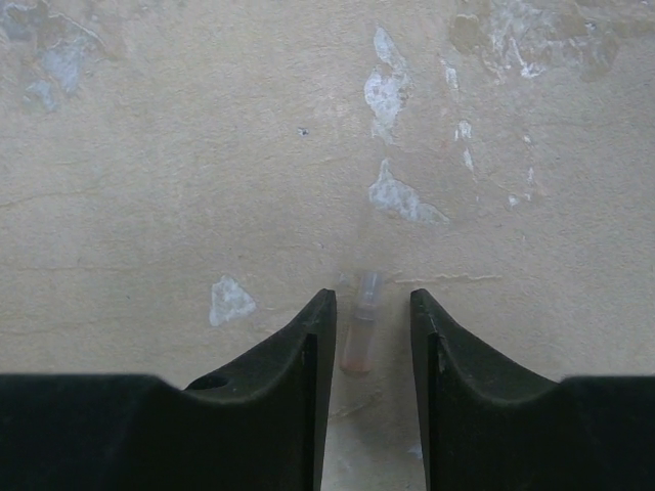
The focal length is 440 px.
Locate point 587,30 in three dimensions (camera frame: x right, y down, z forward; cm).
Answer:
(9.0, -7.5, 14.3)

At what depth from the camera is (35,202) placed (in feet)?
0.582

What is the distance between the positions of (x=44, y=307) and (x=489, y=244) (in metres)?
0.164

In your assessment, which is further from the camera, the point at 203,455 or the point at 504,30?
the point at 504,30

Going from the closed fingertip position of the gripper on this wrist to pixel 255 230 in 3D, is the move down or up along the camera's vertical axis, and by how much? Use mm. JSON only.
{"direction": "up", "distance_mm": 23}

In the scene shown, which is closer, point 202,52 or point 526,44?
point 526,44

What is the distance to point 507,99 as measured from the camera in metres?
0.147

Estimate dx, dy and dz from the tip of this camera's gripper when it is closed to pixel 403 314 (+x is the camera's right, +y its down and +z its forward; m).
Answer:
(0.011, 0.006, 0.002)

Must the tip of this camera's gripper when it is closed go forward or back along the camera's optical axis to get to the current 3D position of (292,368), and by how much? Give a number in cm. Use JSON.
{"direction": "back", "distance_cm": 6.6}

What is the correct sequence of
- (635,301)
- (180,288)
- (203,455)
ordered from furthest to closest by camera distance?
1. (180,288)
2. (635,301)
3. (203,455)

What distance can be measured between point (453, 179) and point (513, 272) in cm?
3.8

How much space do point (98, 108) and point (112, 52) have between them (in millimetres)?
22

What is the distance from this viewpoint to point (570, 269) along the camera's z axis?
5.56 inches

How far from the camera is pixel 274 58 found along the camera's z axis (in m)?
0.163

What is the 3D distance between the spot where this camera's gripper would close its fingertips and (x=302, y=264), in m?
0.028

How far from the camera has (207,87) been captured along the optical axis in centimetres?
16.7

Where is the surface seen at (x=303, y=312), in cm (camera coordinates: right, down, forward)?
(-0.6, 1.8, 12.0)

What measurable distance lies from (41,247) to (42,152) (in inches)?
1.40

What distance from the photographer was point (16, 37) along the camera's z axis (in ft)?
0.595

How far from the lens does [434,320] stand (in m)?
0.108

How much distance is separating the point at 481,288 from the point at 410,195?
0.132 ft

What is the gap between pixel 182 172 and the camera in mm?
167

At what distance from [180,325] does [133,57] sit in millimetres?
101

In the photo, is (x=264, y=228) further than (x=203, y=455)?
Yes

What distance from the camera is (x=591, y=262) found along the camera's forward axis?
140 mm

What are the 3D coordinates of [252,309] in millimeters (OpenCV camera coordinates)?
(-26, 23, 161)

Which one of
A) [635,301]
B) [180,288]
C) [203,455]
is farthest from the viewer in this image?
[180,288]
